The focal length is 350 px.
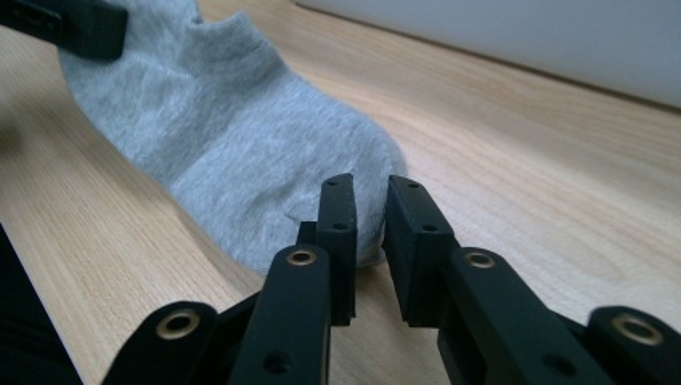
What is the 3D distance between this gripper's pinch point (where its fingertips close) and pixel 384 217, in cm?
1.5

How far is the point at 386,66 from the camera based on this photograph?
17.9 cm

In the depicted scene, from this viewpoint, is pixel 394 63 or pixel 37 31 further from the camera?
pixel 394 63

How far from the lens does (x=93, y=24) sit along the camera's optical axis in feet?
0.409

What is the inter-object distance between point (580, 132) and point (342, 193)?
0.357ft

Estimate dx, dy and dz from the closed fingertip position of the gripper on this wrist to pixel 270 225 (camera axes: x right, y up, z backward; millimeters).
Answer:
(-31, -4, -1)

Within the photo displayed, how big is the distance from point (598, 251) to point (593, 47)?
0.079 m

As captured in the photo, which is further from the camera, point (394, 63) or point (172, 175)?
point (394, 63)

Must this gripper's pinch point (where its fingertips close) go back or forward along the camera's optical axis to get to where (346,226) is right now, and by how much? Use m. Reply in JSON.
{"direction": "back", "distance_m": 0.038}

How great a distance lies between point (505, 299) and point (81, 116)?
0.768ft

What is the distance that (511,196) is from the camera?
0.416 ft

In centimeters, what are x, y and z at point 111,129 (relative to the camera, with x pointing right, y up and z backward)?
(-8.9, 2.5, -13.6)

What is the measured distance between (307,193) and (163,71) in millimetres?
79

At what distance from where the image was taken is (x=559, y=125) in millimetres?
140

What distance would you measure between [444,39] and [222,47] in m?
0.108

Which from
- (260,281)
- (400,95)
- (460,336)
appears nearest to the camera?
(460,336)

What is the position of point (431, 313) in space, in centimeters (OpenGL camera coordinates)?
(2.0, -2.7, -7.6)

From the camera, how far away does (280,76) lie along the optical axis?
0.487 feet

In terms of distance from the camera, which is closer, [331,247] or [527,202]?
[331,247]

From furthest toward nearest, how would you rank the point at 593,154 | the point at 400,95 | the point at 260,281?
the point at 400,95
the point at 593,154
the point at 260,281

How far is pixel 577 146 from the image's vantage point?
0.438 ft

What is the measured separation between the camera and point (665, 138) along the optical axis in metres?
0.129

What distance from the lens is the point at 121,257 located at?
140mm

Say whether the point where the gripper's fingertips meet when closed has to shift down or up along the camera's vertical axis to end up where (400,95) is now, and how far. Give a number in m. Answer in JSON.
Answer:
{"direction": "up", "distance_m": 0.053}

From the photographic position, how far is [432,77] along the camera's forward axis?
0.168 m

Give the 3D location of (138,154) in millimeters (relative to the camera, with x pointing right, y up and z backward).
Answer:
(-77, 14, -132)

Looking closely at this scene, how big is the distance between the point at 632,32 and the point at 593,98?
29 millimetres
